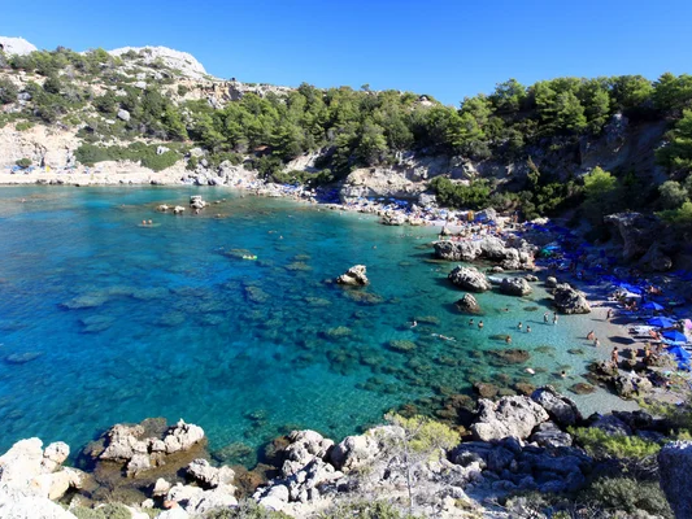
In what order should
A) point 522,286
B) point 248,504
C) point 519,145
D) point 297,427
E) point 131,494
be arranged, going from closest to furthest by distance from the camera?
point 248,504, point 131,494, point 297,427, point 522,286, point 519,145

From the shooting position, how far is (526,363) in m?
24.0

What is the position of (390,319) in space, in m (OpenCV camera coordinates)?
(3.28, 4.47, 29.62)

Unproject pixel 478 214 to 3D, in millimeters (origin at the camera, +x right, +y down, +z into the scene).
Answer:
(20036, -6763, 60301)

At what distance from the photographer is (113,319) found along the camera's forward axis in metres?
28.2

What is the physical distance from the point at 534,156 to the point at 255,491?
207 feet

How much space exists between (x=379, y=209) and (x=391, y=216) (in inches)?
242

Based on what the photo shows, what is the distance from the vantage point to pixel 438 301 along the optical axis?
33.0 m

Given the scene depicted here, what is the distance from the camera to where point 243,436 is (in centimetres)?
1798

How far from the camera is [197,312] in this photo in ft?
98.7

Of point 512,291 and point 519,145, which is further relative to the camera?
point 519,145

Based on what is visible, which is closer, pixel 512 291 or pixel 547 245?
pixel 512 291

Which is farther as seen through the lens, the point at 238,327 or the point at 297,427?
the point at 238,327

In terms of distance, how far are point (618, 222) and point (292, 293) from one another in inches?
1236

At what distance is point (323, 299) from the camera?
3310cm

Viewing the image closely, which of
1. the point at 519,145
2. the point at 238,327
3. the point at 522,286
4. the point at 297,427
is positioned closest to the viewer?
the point at 297,427

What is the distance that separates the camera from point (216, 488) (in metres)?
14.5

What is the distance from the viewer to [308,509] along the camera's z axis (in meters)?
12.0

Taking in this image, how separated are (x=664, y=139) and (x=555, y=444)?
50250mm

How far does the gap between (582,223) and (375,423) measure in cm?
4341

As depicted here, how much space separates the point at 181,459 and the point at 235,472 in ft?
8.12

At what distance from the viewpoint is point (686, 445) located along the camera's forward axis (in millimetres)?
8093

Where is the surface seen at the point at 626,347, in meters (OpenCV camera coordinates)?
(17.80, 5.56, 25.15)
